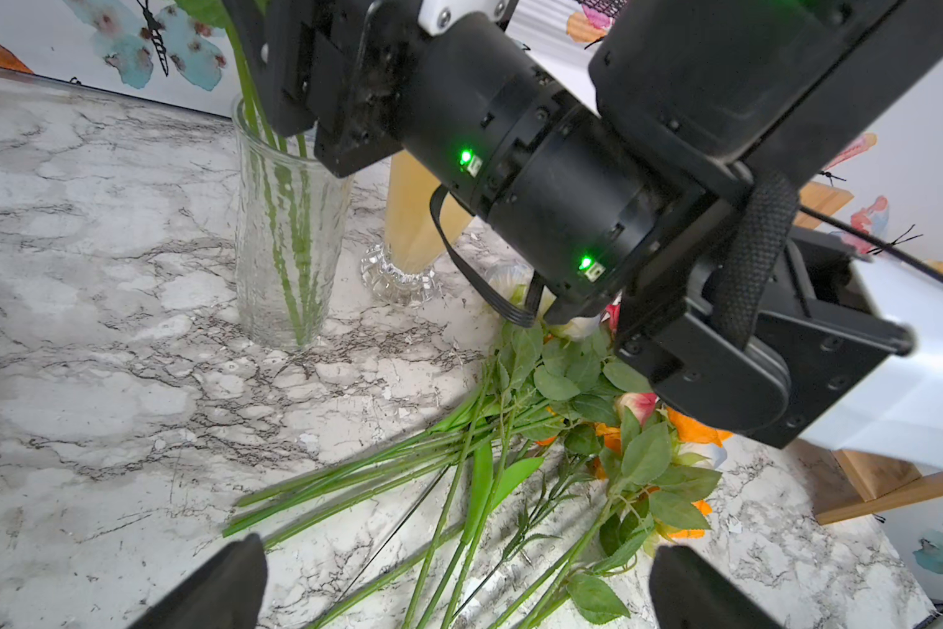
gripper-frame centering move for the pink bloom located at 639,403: Right: 18.4cm and down: 16.6cm.
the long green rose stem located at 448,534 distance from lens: 35.3cm.
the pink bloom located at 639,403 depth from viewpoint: 42.0cm.
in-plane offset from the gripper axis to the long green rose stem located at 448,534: Left: 0.7cm and down: 21.9cm.
